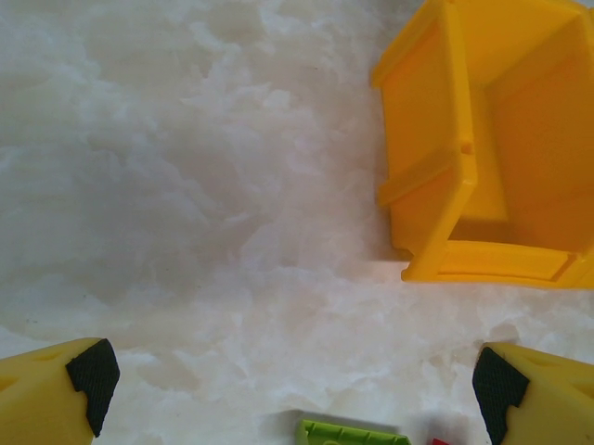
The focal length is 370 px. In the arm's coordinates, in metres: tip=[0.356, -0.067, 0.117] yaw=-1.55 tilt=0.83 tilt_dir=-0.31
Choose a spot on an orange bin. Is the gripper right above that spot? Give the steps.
Orange bin: pixel (485, 81)
Going straight down, the gripper lands at: (225, 351)
Gap right in the image ≈ 0.187 m
Gap up in the image ≈ 0.202 m
Image right, in the arm's axes = (cos(yaw), sin(yaw)) = (cos(-1.55), sin(-1.55)) = (0.021, -1.000)
Image up, in the arm's axes = (-sin(yaw), cos(yaw)) = (1.000, 0.021)
Move = gap right × image right + gap up × image up = 0.187 × (0.021, -1.000) + 0.202 × (1.000, 0.021) = (0.206, -0.183) m
New position = tip + move = (0.356, -0.067) + (0.206, -0.183) = (0.562, -0.250) m
Distance to move = √(0.206² + (-0.183)²) = 0.276 m
Lined up (within 0.02 m)? 0.276 ≥ 0.02, so no
